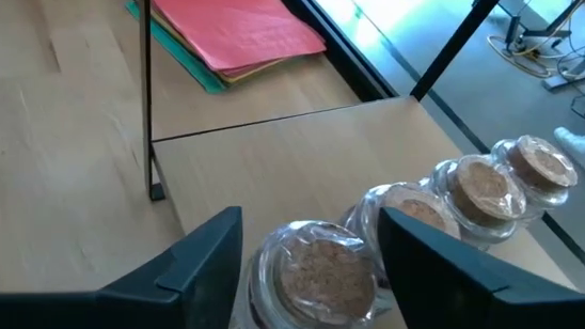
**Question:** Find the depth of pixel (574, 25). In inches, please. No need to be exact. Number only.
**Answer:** 113

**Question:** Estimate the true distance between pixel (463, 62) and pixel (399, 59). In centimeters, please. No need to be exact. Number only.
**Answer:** 55

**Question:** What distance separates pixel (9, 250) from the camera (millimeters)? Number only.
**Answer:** 163

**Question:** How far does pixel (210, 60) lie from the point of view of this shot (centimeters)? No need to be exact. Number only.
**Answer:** 26

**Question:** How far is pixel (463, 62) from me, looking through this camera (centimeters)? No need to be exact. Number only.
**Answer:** 228

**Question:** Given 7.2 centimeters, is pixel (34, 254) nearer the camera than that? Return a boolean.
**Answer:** False

